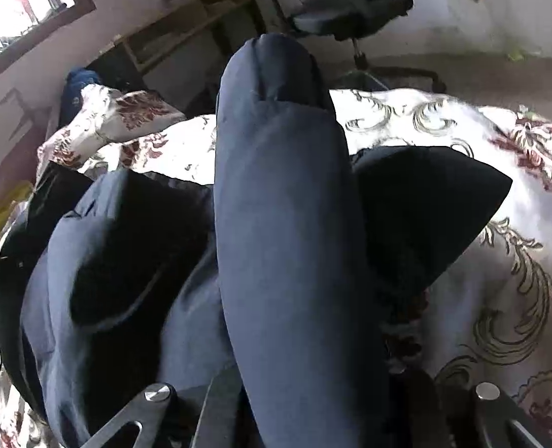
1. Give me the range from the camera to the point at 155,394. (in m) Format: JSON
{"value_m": 0.069}
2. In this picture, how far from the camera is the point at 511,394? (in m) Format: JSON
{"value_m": 0.137}
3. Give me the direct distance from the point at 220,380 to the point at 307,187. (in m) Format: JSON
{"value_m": 0.057}
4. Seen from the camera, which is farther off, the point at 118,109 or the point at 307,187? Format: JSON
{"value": "point at 118,109"}
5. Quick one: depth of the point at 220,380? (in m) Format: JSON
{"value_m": 0.078}
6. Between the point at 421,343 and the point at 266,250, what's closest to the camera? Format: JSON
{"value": "point at 266,250"}
